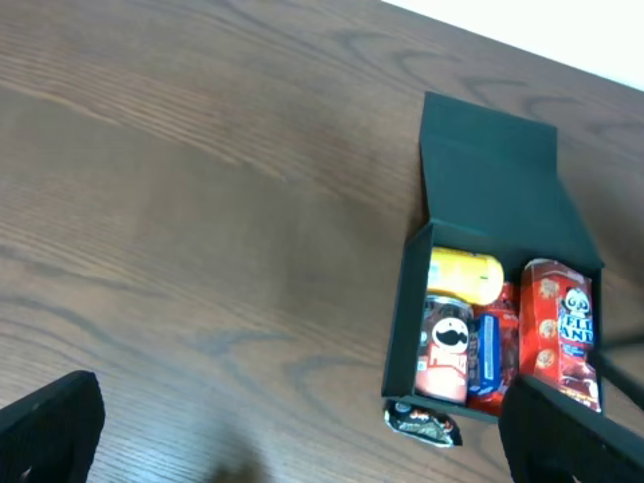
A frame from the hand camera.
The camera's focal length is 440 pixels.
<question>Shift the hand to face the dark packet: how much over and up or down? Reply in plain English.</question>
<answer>Before approaching the dark packet, the arm must first move 0.132m to the right and 0.295m down.</answer>
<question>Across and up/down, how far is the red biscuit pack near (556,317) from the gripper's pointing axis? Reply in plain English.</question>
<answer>In the tool frame, pointing the fingers straight at the red biscuit pack near (556,317) calls for a shift of 0.261m to the right and 0.189m down.</answer>
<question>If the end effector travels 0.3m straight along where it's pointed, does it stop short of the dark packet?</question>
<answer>No</answer>
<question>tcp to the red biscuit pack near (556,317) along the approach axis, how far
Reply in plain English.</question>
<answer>The axial distance from the jaws to the red biscuit pack near (556,317) is 0.288m.</answer>
